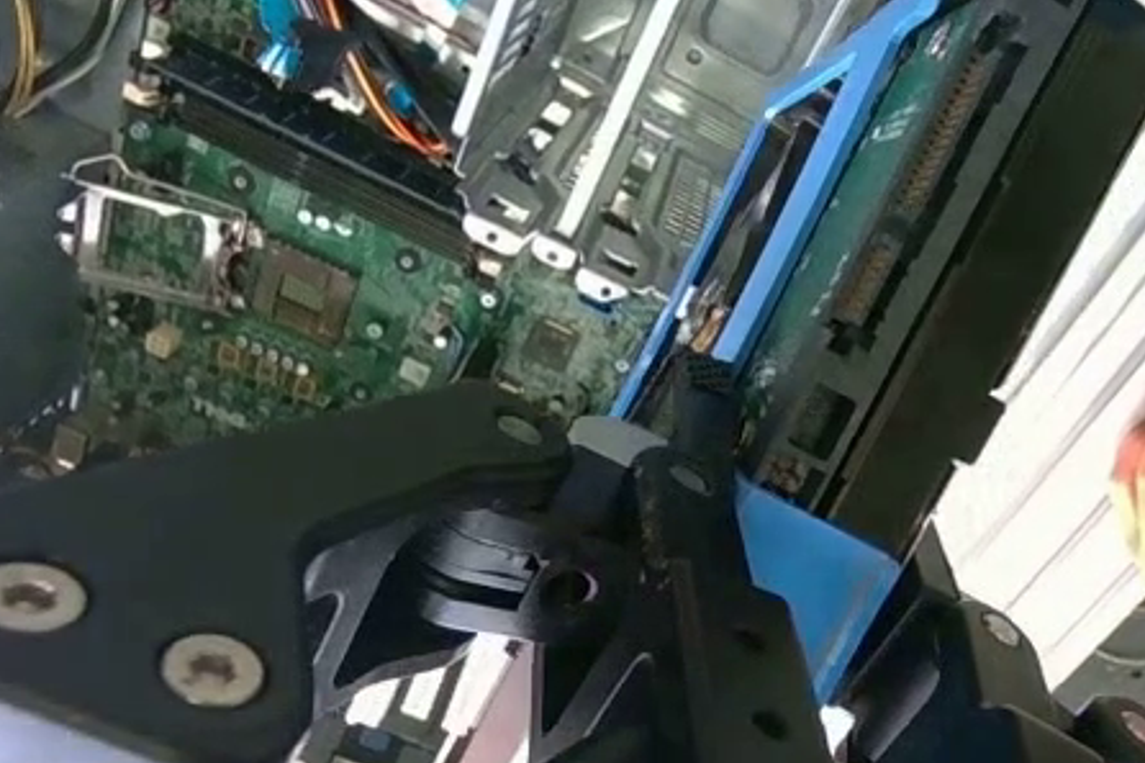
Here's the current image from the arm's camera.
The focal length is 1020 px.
Prompt: Confirm or deny: the square chip @ (304, 294) is wider than 70 millimeters. (Y/N)
Response: N

Prompt: How far from the camera would you say the square chip @ (304, 294) is in mm?
Response: Around 457 millimeters.

